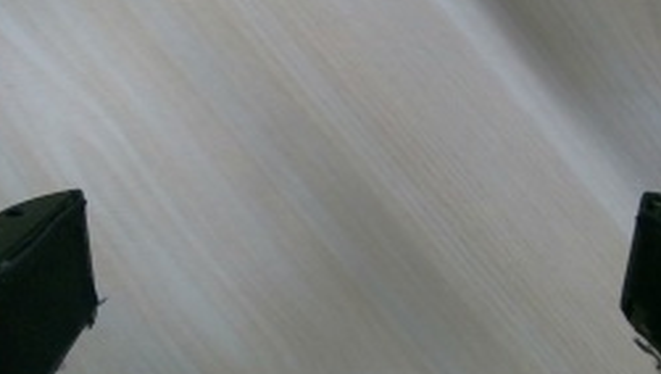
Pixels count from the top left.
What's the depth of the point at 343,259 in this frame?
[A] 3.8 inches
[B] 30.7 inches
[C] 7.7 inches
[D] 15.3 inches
[C] 7.7 inches
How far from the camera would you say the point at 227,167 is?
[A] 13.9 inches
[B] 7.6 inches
[B] 7.6 inches
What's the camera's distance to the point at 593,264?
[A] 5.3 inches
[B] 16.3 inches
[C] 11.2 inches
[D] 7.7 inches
[D] 7.7 inches
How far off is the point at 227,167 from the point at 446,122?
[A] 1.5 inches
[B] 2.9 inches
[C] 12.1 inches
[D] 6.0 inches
[B] 2.9 inches
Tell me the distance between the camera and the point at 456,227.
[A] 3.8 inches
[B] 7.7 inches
[B] 7.7 inches
